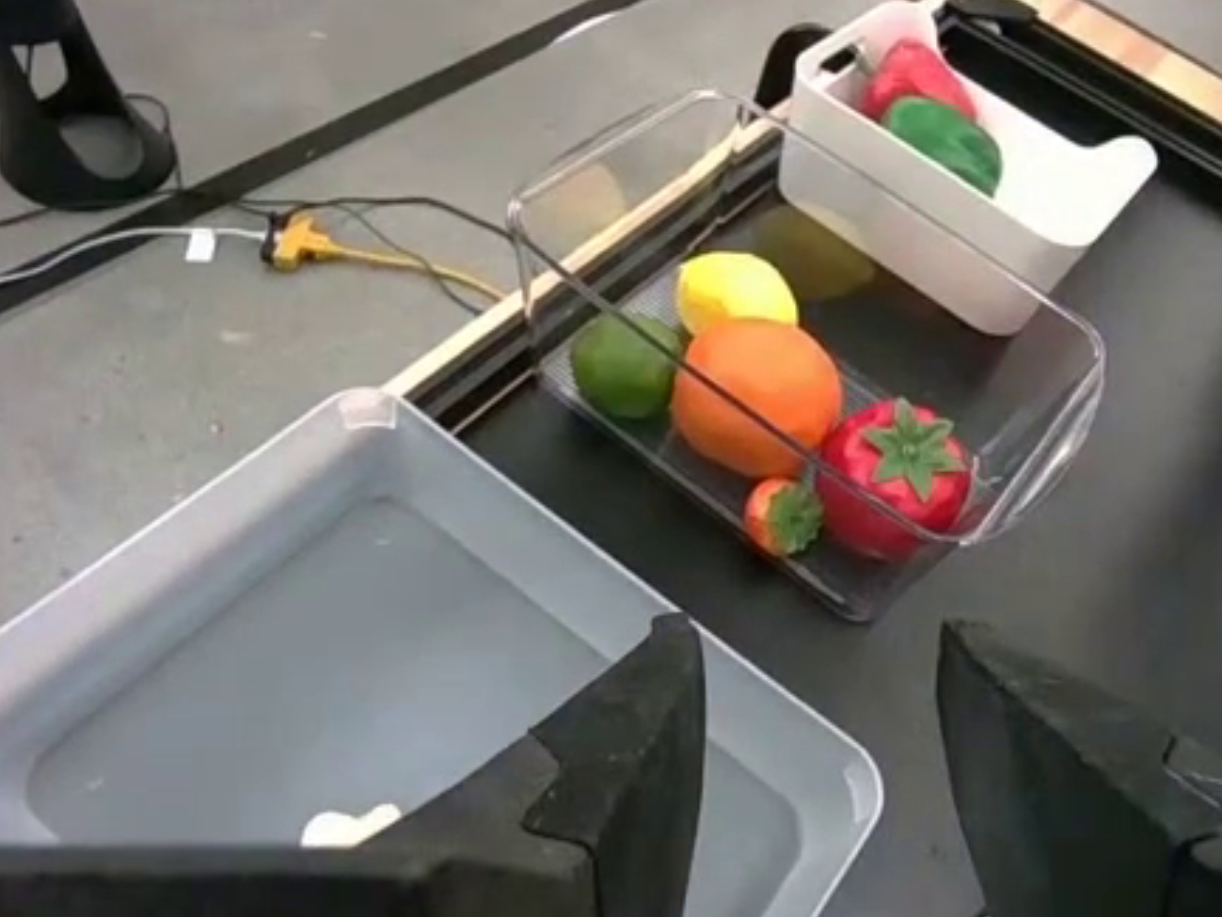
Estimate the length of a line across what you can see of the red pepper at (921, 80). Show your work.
Actual size ≈ 5.6 cm
Edges: (870, 80), (960, 80)
Apparent size = 960 - 870 = 90 px
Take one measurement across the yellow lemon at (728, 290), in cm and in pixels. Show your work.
Actual size ≈ 5.7 cm
Edges: (677, 295), (789, 285)
Apparent size = √((789 - 677)² + (295 - 285)²) = 112 px
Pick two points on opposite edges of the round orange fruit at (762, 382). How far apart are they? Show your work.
Actual size ≈ 6.8 cm
Edges: (733, 470), (781, 325)
Apparent size = √((781 - 733)² + (470 - 325)²) = 153 px
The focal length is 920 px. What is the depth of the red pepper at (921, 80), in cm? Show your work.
Depth = focal length · actual size / apparent size = 920 · 5.6 / 90 = 57.2 cm
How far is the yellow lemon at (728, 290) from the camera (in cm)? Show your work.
Depth = focal length · actual size / apparent size = 920 · 5.7 / 112 = 46.8 cm
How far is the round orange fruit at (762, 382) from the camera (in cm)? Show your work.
Depth = focal length · actual size / apparent size = 920 · 6.8 / 153 = 40.9 cm
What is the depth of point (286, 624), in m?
0.36
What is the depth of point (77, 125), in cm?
151.1
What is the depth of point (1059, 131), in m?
0.68
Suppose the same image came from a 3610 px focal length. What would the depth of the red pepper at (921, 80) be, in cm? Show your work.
Depth = focal length · actual size / apparent size = 3610 · 5.6 / 90 = 224.6 cm
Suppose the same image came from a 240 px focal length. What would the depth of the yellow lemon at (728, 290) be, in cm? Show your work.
Depth = focal length · actual size / apparent size = 240 · 5.7 / 112 = 12.2 cm
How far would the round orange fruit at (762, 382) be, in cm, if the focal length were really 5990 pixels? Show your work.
Depth = focal length · actual size / apparent size = 5990 · 6.8 / 153 = 266.2 cm
